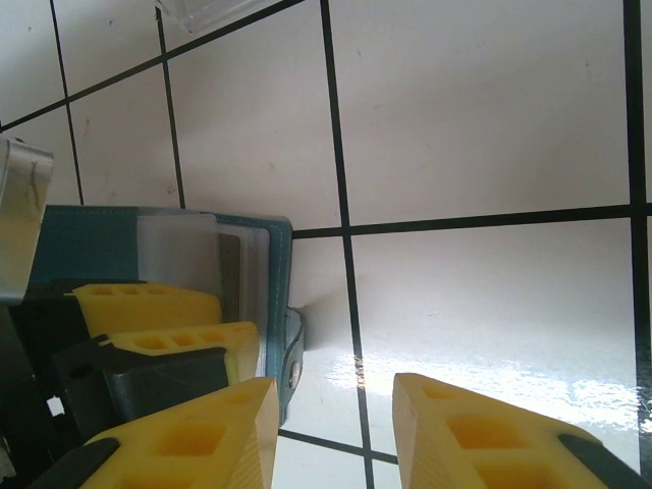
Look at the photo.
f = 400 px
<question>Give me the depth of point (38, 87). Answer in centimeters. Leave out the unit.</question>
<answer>28.1</answer>
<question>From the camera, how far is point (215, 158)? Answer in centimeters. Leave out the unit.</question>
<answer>20.4</answer>
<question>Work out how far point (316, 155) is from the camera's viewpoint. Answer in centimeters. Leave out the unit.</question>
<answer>17.4</answer>
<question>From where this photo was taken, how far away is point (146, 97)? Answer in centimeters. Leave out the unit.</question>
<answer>22.5</answer>
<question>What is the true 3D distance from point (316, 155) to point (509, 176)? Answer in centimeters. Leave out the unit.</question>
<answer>7.8</answer>
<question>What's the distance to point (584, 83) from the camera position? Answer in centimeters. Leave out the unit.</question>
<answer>12.3</answer>
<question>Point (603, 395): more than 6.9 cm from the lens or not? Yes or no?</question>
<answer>yes</answer>
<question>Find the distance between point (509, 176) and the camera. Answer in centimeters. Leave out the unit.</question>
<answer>13.7</answer>
